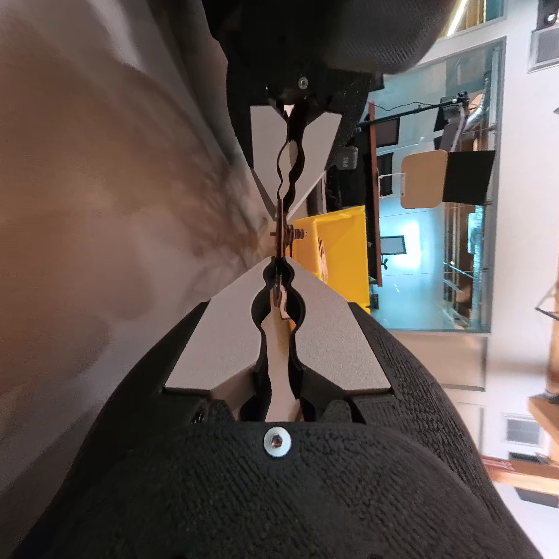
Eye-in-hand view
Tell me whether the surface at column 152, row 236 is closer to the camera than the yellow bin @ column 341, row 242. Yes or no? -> yes
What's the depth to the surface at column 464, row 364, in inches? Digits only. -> 145.5
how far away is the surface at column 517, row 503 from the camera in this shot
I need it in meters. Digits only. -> 3.376
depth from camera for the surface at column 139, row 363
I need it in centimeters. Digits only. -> 7.2
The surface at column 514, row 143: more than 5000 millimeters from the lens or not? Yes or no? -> no
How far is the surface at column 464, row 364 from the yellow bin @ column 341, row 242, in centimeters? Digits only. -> 446.1
